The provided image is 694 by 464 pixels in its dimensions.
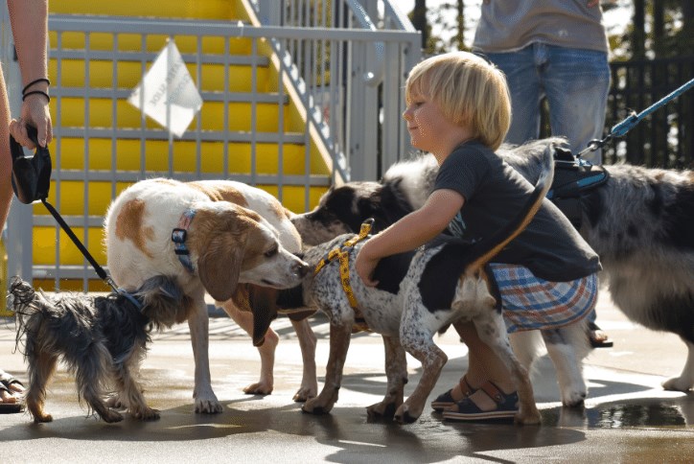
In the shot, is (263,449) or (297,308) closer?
(263,449)

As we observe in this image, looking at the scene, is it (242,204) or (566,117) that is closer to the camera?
(242,204)

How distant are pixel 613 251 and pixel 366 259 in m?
2.07

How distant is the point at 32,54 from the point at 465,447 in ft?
8.12

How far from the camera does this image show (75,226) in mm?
16496

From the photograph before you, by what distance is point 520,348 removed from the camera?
9.42 meters

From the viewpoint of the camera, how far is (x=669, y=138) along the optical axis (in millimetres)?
29191

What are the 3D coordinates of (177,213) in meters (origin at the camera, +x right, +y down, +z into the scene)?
(-0.67, -0.07, 8.73)

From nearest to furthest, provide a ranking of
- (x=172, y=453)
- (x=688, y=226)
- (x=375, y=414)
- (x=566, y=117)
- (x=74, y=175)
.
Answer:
(x=172, y=453) < (x=375, y=414) < (x=688, y=226) < (x=566, y=117) < (x=74, y=175)

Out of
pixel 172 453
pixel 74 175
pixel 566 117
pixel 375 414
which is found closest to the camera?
pixel 172 453

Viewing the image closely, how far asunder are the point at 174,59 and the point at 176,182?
23.5 ft

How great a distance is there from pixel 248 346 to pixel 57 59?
16.8 feet

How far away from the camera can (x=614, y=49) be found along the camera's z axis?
131 ft

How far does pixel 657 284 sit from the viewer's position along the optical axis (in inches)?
386

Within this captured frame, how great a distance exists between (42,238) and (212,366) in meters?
5.82

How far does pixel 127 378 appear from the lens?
788cm

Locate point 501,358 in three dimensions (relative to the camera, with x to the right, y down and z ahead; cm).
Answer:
(56, 45, 791)

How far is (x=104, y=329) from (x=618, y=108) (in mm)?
20816

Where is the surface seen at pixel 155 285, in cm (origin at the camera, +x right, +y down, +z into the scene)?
(-71, 20, 823)

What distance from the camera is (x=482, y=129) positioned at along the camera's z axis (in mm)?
8327

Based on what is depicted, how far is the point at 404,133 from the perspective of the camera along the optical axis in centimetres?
1619

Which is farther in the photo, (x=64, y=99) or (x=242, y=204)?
(x=64, y=99)

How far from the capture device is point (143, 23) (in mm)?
16035
